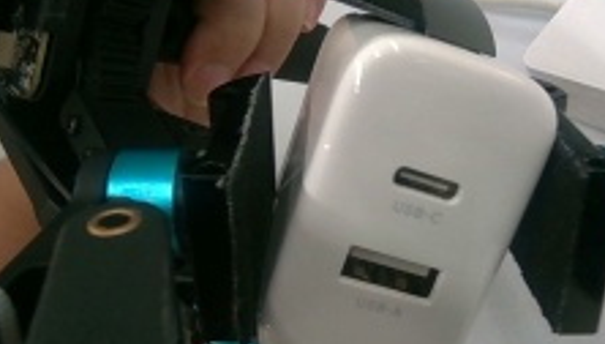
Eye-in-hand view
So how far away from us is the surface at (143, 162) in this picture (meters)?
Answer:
0.090
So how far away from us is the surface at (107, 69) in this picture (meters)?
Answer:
0.151
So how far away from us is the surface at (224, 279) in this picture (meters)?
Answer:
0.087
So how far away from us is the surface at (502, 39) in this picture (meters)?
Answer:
0.287
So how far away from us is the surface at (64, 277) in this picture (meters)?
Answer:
0.066
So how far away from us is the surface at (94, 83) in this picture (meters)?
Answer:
0.149
